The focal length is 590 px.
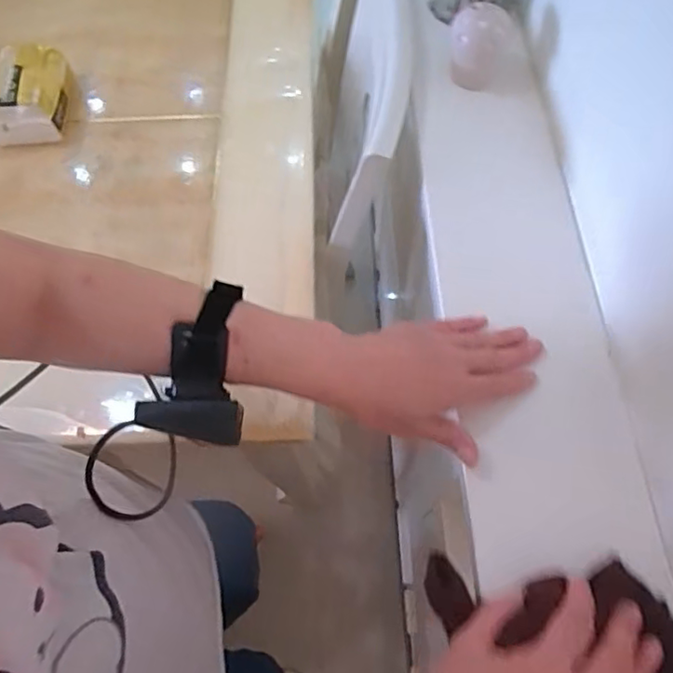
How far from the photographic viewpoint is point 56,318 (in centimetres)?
36.6

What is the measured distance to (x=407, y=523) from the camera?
122.8 cm

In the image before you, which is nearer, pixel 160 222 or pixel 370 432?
pixel 160 222

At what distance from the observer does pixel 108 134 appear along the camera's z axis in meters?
0.77

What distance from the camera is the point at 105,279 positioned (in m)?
0.37

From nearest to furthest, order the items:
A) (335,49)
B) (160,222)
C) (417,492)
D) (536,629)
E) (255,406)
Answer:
(536,629) → (255,406) → (160,222) → (335,49) → (417,492)

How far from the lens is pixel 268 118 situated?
2.510ft

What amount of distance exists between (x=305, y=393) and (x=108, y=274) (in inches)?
5.92

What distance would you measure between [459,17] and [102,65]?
0.56 meters

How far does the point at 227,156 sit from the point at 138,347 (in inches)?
17.06

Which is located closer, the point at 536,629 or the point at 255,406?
the point at 536,629

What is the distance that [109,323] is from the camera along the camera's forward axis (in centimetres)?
38.0

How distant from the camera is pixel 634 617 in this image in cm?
39.1

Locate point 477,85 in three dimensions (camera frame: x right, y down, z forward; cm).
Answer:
(14.8, -26.5, 59.5)

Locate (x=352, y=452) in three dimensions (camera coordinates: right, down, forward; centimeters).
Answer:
(3.4, 24.9, 133.0)

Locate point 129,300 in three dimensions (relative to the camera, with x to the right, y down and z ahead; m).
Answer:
(-0.134, -0.025, 0.379)

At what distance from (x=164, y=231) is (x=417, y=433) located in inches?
17.34

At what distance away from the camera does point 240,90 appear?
0.78 m

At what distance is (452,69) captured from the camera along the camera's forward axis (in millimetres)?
585

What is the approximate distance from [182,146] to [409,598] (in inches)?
36.90

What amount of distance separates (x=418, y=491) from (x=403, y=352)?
890 millimetres

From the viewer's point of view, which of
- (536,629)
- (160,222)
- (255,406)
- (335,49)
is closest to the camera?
(536,629)

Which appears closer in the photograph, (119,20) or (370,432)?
(119,20)
